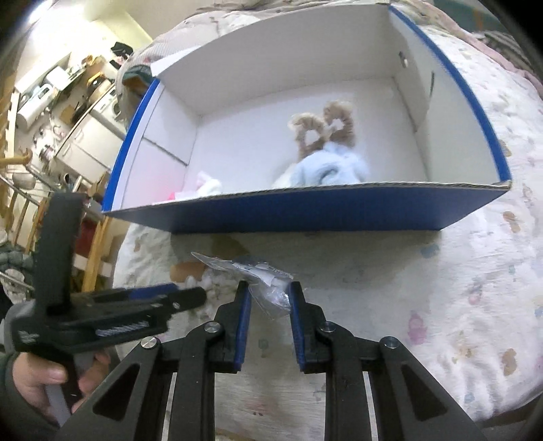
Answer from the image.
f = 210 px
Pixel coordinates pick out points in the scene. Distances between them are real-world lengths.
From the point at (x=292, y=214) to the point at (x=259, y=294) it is 2.2 inches.
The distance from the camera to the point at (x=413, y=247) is 6.1 inches.
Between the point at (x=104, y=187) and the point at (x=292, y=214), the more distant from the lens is the point at (x=104, y=187).
